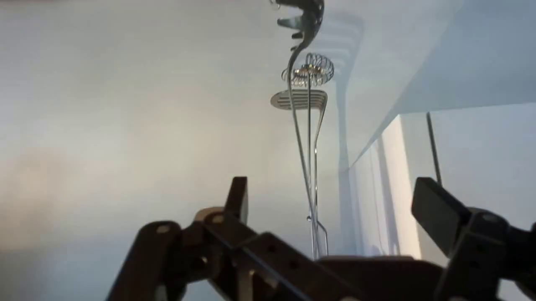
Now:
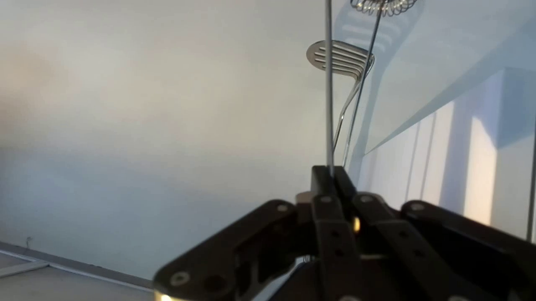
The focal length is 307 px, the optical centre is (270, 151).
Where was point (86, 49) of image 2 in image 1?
[84, 142]
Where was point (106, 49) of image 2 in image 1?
[101, 137]
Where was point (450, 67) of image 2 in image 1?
[402, 73]
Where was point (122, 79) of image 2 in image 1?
[122, 160]
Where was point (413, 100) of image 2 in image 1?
[377, 110]
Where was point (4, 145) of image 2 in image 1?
[34, 245]
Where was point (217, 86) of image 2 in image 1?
[205, 143]
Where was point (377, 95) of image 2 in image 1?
[345, 114]
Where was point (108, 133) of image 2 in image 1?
[121, 210]
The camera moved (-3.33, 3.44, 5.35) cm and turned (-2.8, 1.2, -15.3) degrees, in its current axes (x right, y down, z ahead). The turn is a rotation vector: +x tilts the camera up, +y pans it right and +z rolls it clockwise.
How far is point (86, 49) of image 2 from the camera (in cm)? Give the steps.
In image 1: (84, 142)
Lens distortion: small
With the camera's turn undone = (84, 142) rotated by (2.8, -1.2, 15.3) degrees = (85, 76)
Disparity in y = 76 − 49 = 27 px
Pixels from centre = 76 − 151 = -75 px
Depth = (focal length × move down − pixels from centre × move ahead) / disparity = (307 × 3.44 − (-75) × 5.35) / 27 = (1056.08 − (-401.25)) / 27 = 1457.33 / 27 = 54.0 cm
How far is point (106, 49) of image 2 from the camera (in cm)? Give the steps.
In image 1: (101, 137)
Lens distortion: small
With the camera's turn undone = (101, 137) rotated by (2.8, -1.2, 15.3) degrees = (103, 76)
Disparity in y = 76 − 49 = 27 px
Pixels from centre = 76 − 151 = -75 px
Depth = (focal length × move down − pixels from centre × move ahead) / disparity = (307 × 3.44 − (-75) × 5.35) / 27 = (1056.08 − (-401.25)) / 27 = 1457.33 / 27 = 54.0 cm
